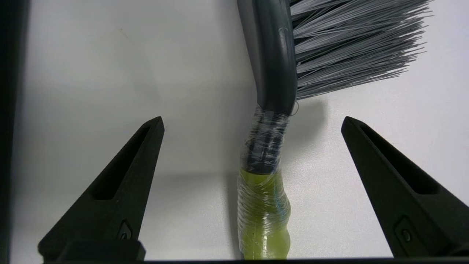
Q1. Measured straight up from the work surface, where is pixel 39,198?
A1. roughly 0 millimetres

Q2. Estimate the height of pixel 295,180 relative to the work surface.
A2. roughly 0 millimetres

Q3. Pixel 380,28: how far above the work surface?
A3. roughly 37 millimetres

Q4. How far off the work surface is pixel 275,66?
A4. roughly 40 millimetres

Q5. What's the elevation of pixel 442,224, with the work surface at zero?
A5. roughly 84 millimetres

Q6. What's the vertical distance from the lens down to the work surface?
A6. roughly 139 millimetres

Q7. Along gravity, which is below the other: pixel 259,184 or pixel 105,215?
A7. pixel 259,184

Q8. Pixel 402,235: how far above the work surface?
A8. roughly 71 millimetres

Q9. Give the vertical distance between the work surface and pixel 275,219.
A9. roughly 28 millimetres

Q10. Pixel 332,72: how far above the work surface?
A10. roughly 30 millimetres

